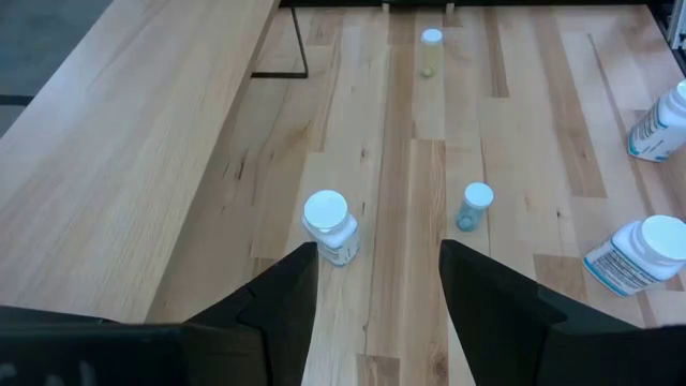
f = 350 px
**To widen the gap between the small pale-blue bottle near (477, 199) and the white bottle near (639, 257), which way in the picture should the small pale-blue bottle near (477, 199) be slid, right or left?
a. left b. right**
a.

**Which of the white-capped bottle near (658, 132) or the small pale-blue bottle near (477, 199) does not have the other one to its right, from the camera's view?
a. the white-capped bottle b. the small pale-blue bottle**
a.

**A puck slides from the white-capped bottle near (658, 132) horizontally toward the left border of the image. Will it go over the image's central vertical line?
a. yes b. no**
a.

